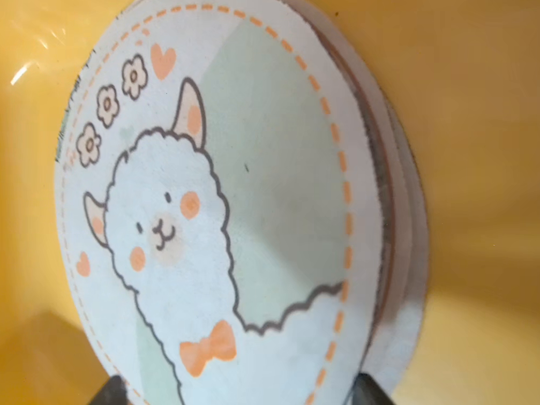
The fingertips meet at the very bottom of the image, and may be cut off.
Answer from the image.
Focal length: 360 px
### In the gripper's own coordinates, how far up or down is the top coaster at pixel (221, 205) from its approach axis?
Up: 2.5 centimeters.

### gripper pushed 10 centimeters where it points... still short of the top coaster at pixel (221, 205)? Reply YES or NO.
NO.

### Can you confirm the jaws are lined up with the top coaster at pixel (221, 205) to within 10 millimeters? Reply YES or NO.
NO.

